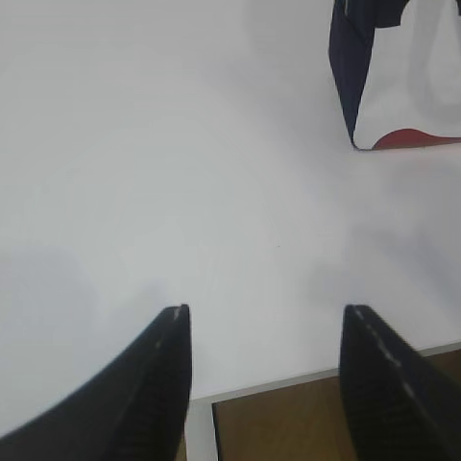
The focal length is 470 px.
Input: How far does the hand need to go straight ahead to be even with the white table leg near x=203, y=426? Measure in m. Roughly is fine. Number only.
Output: 0.15
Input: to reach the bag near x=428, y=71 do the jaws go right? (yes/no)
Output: yes
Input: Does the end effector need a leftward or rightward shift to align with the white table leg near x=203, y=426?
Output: left
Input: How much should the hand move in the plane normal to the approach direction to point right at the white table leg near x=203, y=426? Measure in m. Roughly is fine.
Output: 0.04 to the left and 0.17 down
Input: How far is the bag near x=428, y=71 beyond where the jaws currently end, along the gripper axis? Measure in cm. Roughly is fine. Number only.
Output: 26
